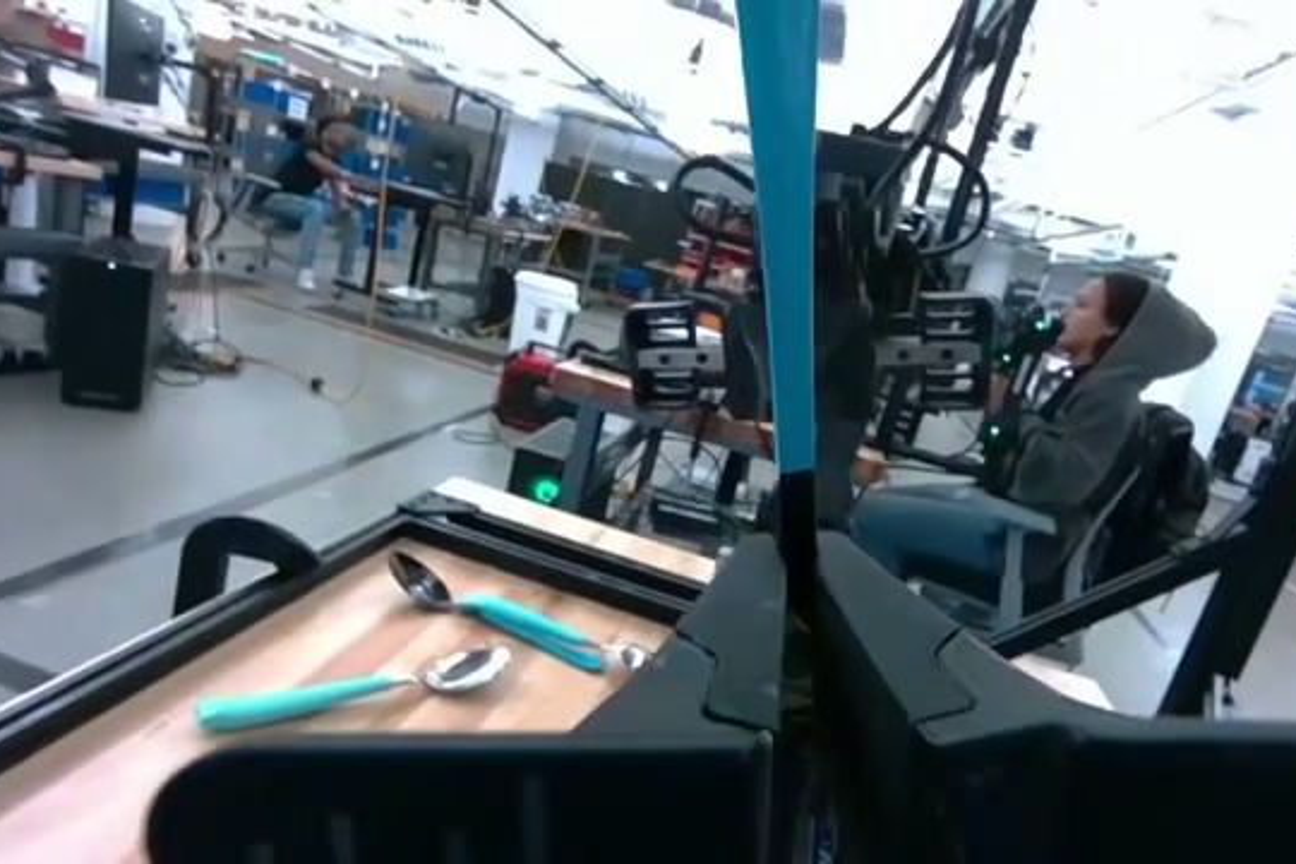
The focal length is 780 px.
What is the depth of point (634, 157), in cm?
524.8
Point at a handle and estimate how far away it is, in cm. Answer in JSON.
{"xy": [226, 711], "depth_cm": 44.8}
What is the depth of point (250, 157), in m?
4.907
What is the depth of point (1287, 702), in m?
3.048
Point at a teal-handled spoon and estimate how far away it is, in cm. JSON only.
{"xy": [466, 670], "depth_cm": 55.4}
